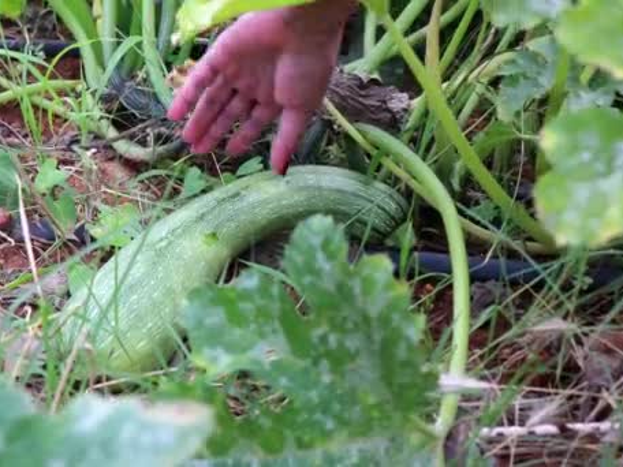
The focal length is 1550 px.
Q: Would the zucchini at (204, 256) make it through a 0.052 m-wide passage? Format: JSON
A: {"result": false}
Q: I'd like to know the width of the large green leaf at (321, 344). Give it in meters. Format: JSON
A: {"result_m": 0.18}
Q: which is nearer, the large green leaf at (321, 344) or the zucchini at (204, 256)
Format: JSON
A: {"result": "large green leaf"}
Q: Estimate the camera's range to the black irrigation hose at (422, 258). Give it in meters. Format: JSON
A: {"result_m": 1.61}
Q: distance from the large green leaf at (321, 344) to the plant stem at (462, 138), in meters? Format: JSON
A: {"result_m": 0.44}
